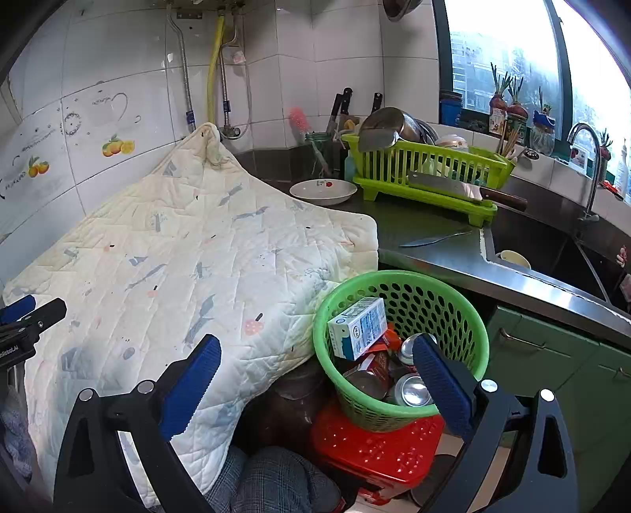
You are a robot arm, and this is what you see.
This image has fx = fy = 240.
Of the spot at column 295, row 169 and the spot at column 436, row 317, which one is farther from the camera?
the spot at column 295, row 169
Of the spot at column 444, row 381 and the spot at column 223, row 297, which one is farther from the camera?
the spot at column 223, row 297
Of the spot at column 333, row 225 and the spot at column 514, row 192, which one is farther from the camera?
the spot at column 514, row 192
